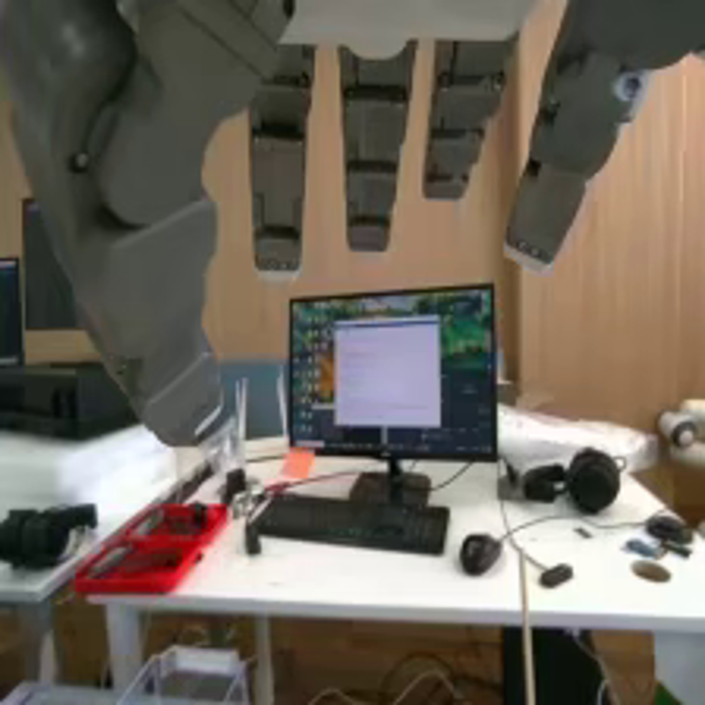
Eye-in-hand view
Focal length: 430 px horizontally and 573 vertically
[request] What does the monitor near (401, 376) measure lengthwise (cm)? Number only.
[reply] 51.9
